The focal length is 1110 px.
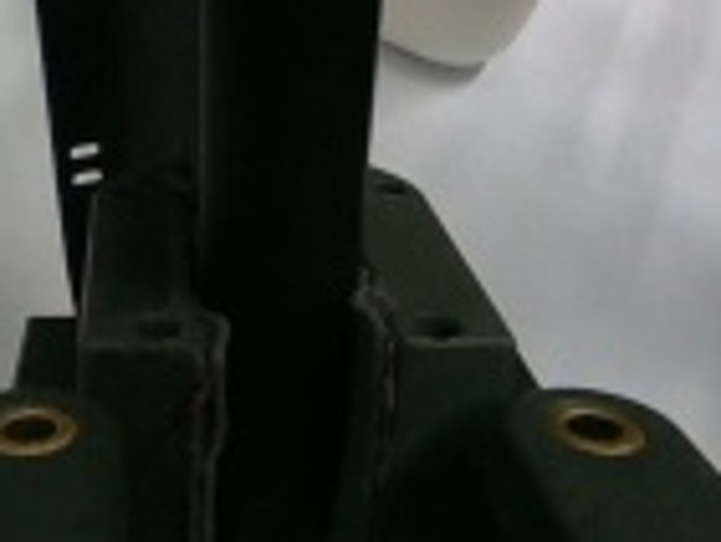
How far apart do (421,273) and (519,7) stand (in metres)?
0.207

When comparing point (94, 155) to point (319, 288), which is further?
point (94, 155)

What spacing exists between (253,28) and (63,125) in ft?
0.285

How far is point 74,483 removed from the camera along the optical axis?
66 millimetres

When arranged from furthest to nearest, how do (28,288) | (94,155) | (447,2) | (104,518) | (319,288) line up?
(447,2) → (28,288) → (94,155) → (319,288) → (104,518)

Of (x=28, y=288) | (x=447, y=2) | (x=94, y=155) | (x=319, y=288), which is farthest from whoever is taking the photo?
(x=447, y=2)

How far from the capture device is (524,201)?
0.282 m

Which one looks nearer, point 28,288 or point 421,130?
point 28,288

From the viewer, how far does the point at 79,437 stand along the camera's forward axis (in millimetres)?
70

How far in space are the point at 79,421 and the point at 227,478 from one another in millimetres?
19

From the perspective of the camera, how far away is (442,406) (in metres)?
0.081

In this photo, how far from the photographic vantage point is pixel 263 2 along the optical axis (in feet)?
0.240

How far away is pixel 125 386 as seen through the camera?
3.07 inches

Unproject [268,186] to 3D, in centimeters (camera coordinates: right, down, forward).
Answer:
(-0.7, -0.6, 7.9)

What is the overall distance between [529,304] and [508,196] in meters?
0.033

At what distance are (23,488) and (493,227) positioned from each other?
21.5 centimetres

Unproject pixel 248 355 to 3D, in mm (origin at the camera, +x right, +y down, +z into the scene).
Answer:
(-9, 6, 85)

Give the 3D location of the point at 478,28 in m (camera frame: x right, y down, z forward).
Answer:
(0.028, -0.061, 0.288)

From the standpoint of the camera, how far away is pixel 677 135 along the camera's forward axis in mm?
318

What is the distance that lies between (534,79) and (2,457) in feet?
0.866

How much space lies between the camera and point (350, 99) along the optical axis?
78mm

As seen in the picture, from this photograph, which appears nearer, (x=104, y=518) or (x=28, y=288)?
(x=104, y=518)

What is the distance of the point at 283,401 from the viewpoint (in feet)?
0.284
